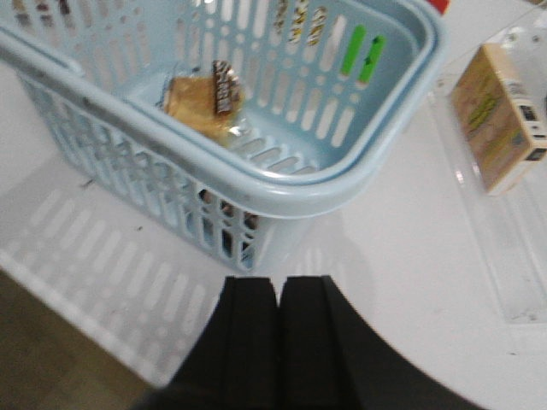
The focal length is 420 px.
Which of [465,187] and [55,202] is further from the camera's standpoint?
[465,187]

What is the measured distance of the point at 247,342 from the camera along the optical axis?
0.281ft

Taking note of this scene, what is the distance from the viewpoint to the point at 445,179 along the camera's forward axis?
19.00 inches

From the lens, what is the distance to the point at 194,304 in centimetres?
36.8

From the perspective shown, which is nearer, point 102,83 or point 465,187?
point 102,83

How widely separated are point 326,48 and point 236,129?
0.456ft

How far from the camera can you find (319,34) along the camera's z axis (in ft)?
1.244

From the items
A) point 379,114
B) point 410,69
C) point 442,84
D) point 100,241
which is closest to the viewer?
point 379,114

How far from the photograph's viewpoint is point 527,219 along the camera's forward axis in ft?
1.522

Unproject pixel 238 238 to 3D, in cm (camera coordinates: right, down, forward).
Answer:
(-2.5, 3.3, 31.6)

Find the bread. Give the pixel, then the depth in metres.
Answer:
(202, 102), 0.430 metres

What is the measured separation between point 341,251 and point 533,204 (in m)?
0.239

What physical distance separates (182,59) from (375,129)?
0.317 m

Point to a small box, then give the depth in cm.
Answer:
(500, 115), 44.7 cm

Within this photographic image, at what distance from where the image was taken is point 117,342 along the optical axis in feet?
1.126

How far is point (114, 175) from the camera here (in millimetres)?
368

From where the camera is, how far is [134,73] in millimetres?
472

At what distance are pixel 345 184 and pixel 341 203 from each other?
0.042 feet

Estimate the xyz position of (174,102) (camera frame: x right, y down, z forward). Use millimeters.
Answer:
(-98, -94, 428)
